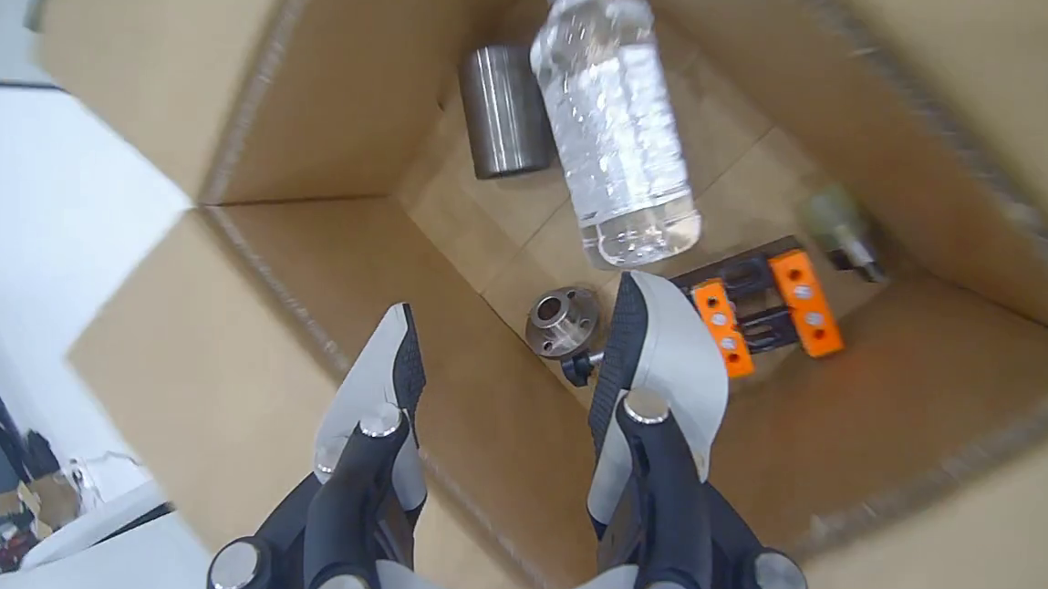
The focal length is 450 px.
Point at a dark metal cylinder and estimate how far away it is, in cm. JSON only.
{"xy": [503, 111], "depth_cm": 26.3}
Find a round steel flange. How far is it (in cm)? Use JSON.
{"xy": [555, 321], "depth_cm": 29.8}
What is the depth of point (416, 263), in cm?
32.9
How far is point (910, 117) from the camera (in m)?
0.125
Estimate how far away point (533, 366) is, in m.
0.341
